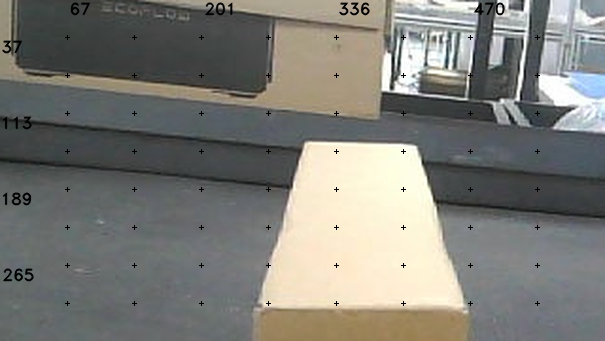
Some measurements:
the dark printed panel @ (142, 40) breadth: 7.6 cm
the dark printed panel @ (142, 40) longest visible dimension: 24.7 cm
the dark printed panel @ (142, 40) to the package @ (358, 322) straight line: 78.5 cm
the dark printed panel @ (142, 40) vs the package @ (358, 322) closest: the package
